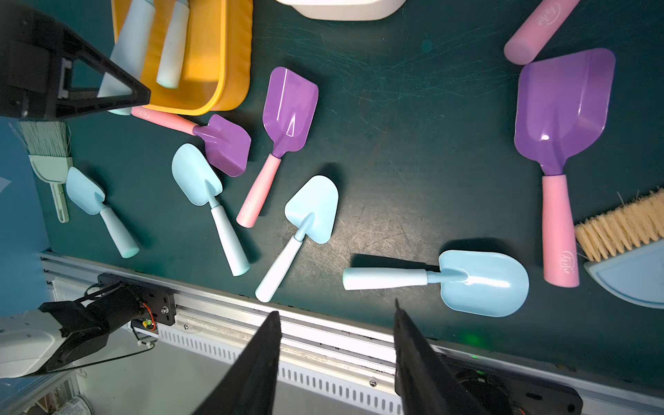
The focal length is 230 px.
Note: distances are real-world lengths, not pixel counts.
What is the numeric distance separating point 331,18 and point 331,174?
0.162 m

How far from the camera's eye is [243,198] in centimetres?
35.0

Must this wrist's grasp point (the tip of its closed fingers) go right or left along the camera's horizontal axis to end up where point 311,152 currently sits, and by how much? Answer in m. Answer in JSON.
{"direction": "left", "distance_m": 0.027}

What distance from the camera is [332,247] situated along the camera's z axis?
32.2 cm

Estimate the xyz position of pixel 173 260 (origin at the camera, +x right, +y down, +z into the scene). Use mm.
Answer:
(-287, 107, 423)

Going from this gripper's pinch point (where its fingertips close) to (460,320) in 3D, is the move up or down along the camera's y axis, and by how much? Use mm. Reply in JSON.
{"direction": "down", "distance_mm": 93}

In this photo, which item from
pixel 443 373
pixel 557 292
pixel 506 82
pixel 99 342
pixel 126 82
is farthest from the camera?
pixel 99 342

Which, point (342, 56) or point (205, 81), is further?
point (205, 81)

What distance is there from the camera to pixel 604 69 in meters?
0.198

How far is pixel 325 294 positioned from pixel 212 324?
0.783 feet

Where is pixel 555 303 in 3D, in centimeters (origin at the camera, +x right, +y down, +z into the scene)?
(24.5, 10.9, 25.5)

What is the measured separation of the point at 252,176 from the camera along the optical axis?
339 mm

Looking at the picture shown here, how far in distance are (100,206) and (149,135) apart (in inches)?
7.04

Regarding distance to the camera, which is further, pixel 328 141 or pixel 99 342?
pixel 99 342

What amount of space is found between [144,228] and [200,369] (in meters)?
0.279

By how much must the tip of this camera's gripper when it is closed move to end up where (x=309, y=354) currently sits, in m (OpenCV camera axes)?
(-0.037, 0.182, 0.273)

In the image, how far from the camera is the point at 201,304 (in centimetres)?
42.2

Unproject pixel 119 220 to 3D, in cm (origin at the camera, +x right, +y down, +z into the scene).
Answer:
(-39.4, 4.2, 43.0)

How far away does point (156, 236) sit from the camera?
42.4cm

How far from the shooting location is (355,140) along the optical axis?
0.937ft

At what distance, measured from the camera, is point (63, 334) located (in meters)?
0.348

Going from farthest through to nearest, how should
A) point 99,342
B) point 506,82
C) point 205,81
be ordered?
1. point 99,342
2. point 205,81
3. point 506,82

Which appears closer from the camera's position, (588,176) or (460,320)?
(588,176)

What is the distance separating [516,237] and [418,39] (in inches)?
8.87

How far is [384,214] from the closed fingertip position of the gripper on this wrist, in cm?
21.0

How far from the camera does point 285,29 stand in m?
0.285

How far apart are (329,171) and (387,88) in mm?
114
